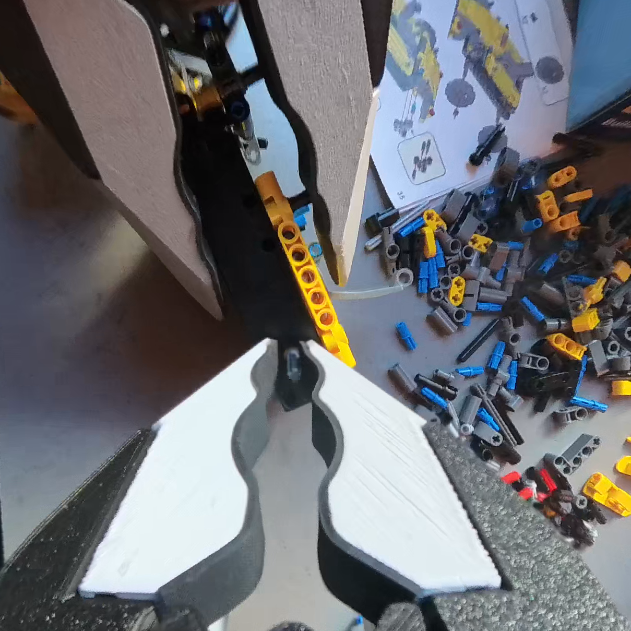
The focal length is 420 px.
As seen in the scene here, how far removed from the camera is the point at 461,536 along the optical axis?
6.7 cm

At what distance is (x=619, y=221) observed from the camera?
0.835 ft

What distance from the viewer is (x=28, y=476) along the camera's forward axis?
0.188 m

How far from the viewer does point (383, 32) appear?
4.90 inches

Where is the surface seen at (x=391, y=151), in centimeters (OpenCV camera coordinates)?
(3.7, -7.9, 23.7)

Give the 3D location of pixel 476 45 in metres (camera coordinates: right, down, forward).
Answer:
(0.081, -0.133, 0.250)

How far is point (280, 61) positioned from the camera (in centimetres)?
12.1

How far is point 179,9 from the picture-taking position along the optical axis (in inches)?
5.52

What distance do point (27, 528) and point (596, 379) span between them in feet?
1.055

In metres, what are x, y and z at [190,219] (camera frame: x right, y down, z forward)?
(-0.039, -0.027, 0.134)

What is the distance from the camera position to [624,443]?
0.254 m

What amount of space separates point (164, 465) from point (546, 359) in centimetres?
22.4

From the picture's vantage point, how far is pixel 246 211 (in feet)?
0.512

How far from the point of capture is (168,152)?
123 millimetres

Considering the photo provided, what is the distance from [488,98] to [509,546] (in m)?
0.242

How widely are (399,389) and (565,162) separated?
0.499 ft

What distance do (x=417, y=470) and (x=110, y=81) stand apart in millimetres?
117
